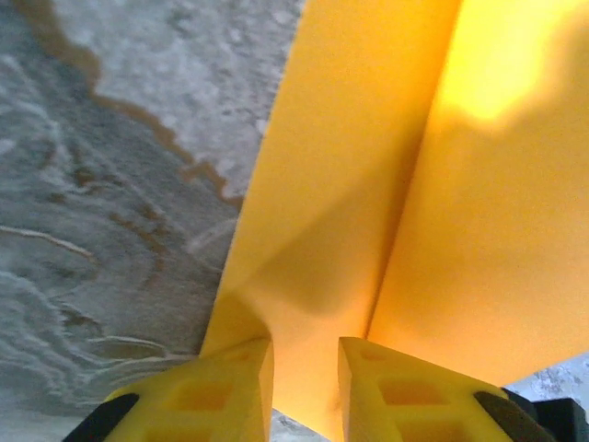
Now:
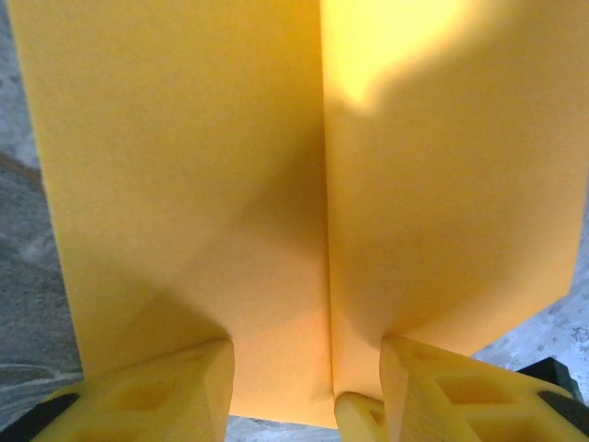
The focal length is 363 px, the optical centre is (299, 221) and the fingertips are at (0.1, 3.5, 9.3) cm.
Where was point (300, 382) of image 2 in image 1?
[322, 388]
